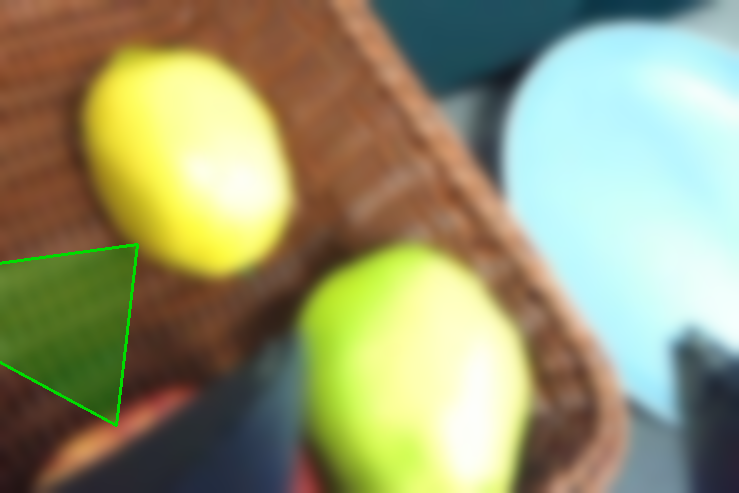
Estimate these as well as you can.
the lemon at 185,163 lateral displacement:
9.2 cm to the left
